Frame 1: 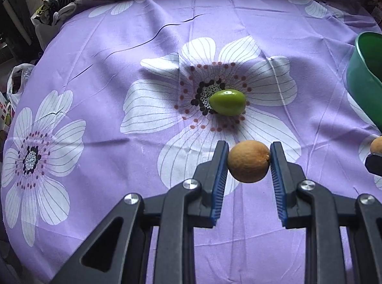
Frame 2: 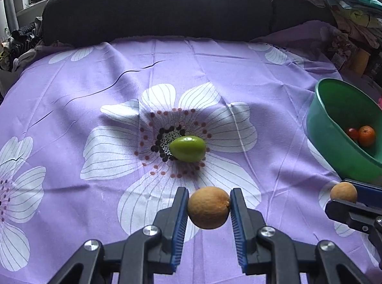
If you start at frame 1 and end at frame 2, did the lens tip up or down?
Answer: up
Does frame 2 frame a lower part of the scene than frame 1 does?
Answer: no
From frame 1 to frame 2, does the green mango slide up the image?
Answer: no
